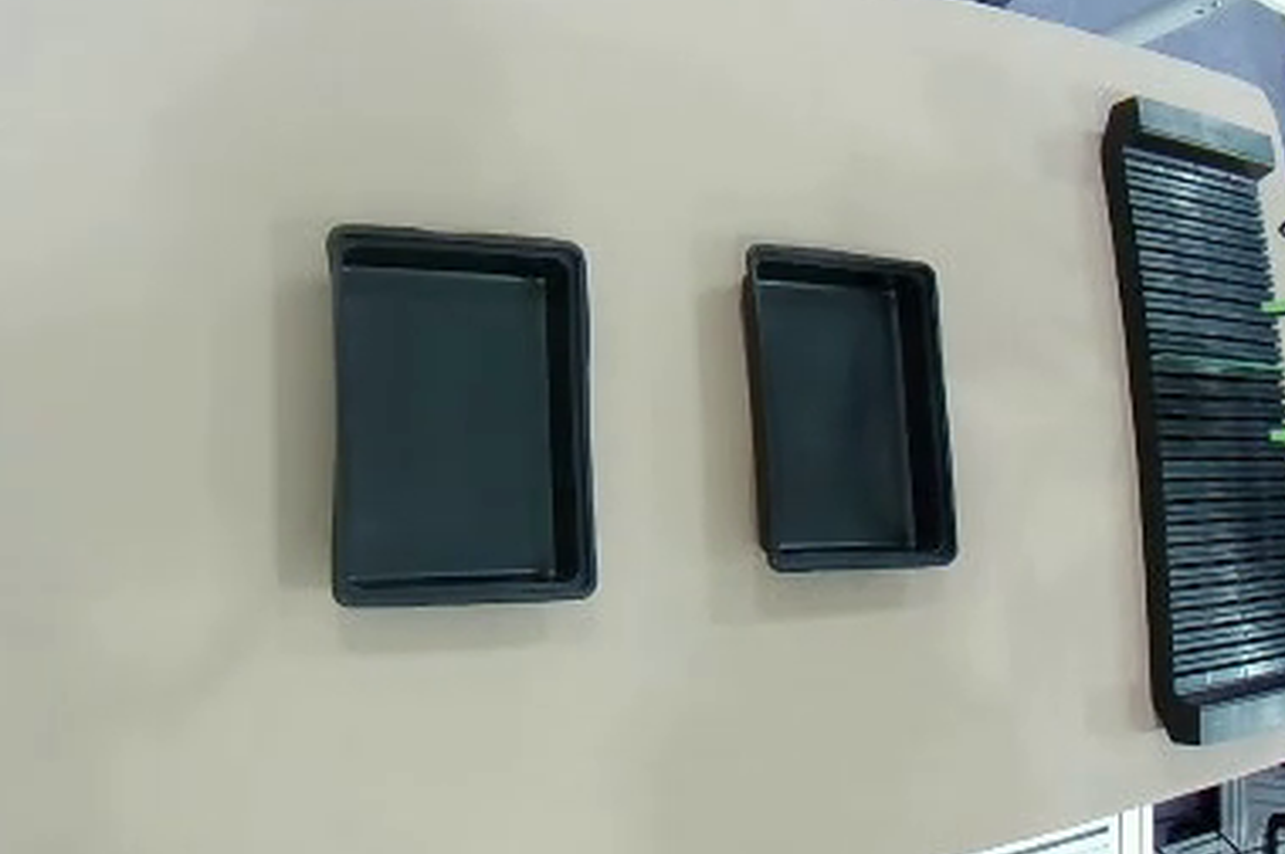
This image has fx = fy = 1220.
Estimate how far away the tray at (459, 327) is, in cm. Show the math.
Real size ≈ 12.9 cm
Edges: (338, 417), (586, 414)
Apparent size = √((586 - 338)² + (417 - 414)²) = 248 px
Depth = focal length · real size / apparent size = 1220 · 12.9 / 248 = 63.5 cm
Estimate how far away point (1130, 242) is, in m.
0.81
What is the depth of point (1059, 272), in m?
0.80
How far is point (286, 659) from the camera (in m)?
0.60
